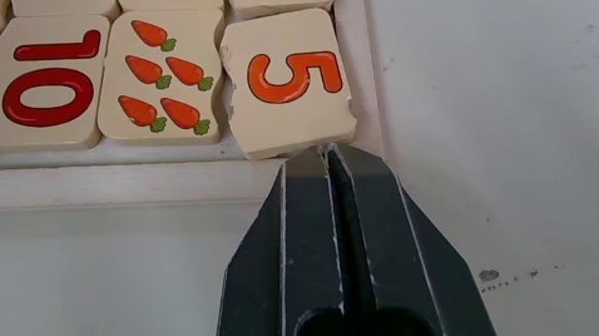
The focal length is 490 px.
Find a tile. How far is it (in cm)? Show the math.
Location: (282, 60)
Edge pixels: (234, 94), (343, 72)
Apparent size = √((343 − 234)² + (94 − 72)²) = 111 px
True size ≈ 2.6 cm
Depth = focal length × true size / apparent size = 490 × 2.6 / 111 = 11.5 cm
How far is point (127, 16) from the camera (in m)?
0.125
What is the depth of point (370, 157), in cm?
9.3
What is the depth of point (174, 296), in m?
0.101
